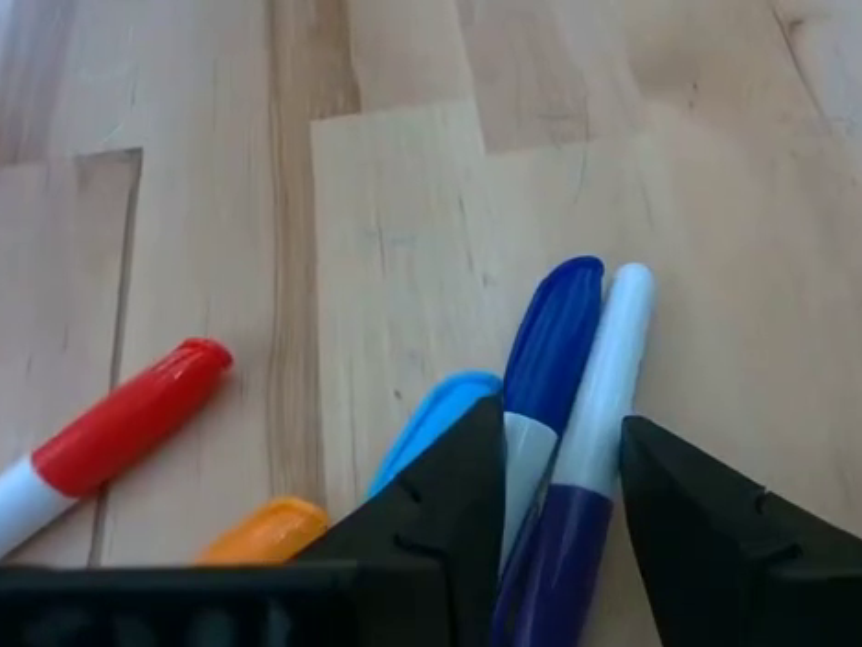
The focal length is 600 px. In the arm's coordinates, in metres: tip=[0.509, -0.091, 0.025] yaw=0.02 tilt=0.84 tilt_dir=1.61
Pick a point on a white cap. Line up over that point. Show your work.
White cap: pixel (609, 359)
Going straight down, the gripper lands at: (563, 439)
Offset right in the image ≈ 0.009 m
Offset up in the image ≈ 0.015 m
Image right, in the arm's axes = (cos(yaw), sin(yaw)) = (cos(0.02), sin(0.02)) = (1.000, 0.020)
Image up, in the arm's axes = (-sin(yaw), cos(yaw)) = (-0.020, 1.000)
Move = offset right * image right + offset up * image up = 0.009 * (1.000, 0.020) + 0.015 * (-0.020, 1.000) = (0.009, 0.015) m
Goal = tip + move = (0.509, -0.091) + (0.009, 0.015) = (0.518, -0.076) m
Length of the move = sqrt(0.009^2 + 0.015^2) = 0.017 m
Already lined up (within 0.02 m)? 0.017 < 0.02, so yes
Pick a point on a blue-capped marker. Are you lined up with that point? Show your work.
Blue-capped marker: pixel (555, 331)
Going straight down, the gripper lands at: (563, 439)
Offset right in the image ≈ -0.001 m
Offset up in the image ≈ 0.020 m
Image right, in the arm's axes = (cos(yaw), sin(yaw)) = (cos(0.02), sin(0.02)) = (1.000, 0.020)
Image up, in the arm's axes = (-sin(yaw), cos(yaw)) = (-0.020, 1.000)
Move = offset right * image right + offset up * image up = -0.001 * (1.000, 0.020) + 0.020 * (-0.020, 1.000) = (-0.001, 0.020) m
Goal = tip + move = (0.509, -0.091) + (-0.001, 0.020) = (0.508, -0.071) m
Length of the move = sqrt((-0.001)^2 + 0.020^2) = 0.02002 m
Lined up (within 0.02 m)? 0.02002 >= 0.02, so no
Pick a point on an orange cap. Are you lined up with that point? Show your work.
Orange cap: pixel (265, 533)
Going straight down, the gripper lands at: (563, 439)
Offset right in the image ≈ -0.052 m
Offset up in the image ≈ -0.016 m
Image right, in the arm's axes = (cos(yaw), sin(yaw)) = (cos(0.02), sin(0.02)) = (1.000, 0.020)
Image up, in the arm's axes = (-sin(yaw), cos(yaw)) = (-0.020, 1.000)
Move = offset right * image right + offset up * image up = -0.052 * (1.000, 0.020) + (-0.016) * (-0.020, 1.000) = (-0.052, -0.017) m
Goal = tip + move = (0.509, -0.091) + (-0.052, -0.017) = (0.457, -0.108) m
Length of the move = sqrt((-0.052)^2 + (-0.017)^2) = 0.055 m
Lined up (within 0.02 m)? 0.055 >= 0.02, so no
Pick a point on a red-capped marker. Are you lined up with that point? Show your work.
Red-capped marker: pixel (118, 432)
Going straight down, the gripper lands at: (563, 439)
Offset right in the image ≈ -0.082 m
Offset up in the image ≈ 0.002 m
Image right, in the arm's axes = (cos(yaw), sin(yaw)) = (cos(0.02), sin(0.02)) = (1.000, 0.020)
Image up, in the arm's axes = (-sin(yaw), cos(yaw)) = (-0.020, 1.000)
Move = offset right * image right + offset up * image up = -0.082 * (1.000, 0.020) + 0.002 * (-0.020, 1.000) = (-0.082, 0.000) m
Goal = tip + move = (0.509, -0.091) + (-0.082, 0.000) = (0.427, -0.091) m
Length of the move = sqrt((-0.082)^2 + 0.000^2) = 0.082 m
Lined up (within 0.02 m)? 0.082 >= 0.02, so no
